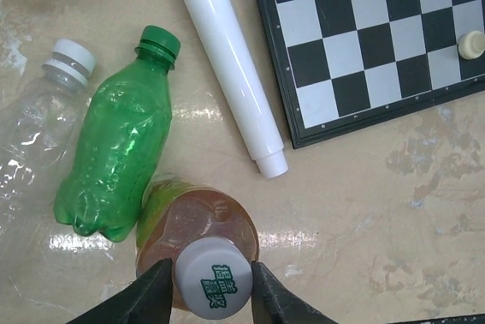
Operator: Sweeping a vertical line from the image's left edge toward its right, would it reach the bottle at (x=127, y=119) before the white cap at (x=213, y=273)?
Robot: yes
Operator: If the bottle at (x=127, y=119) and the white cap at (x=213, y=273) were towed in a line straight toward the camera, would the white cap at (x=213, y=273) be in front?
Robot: yes
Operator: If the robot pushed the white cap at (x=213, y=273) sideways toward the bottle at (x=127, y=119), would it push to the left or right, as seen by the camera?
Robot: left
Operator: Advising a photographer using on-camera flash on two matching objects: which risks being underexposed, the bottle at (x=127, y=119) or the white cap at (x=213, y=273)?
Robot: the bottle
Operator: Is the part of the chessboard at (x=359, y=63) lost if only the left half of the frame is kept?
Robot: yes
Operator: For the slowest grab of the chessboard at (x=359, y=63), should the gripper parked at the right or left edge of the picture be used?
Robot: left
